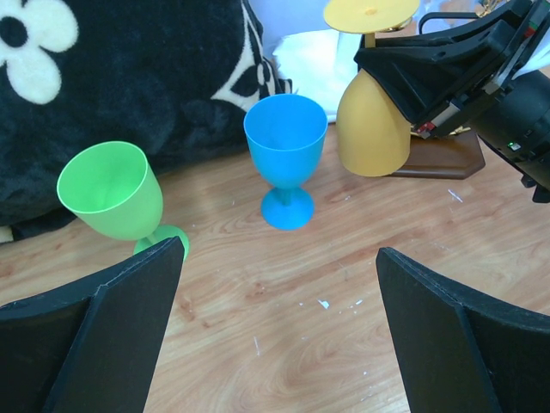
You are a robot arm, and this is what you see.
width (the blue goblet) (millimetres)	70
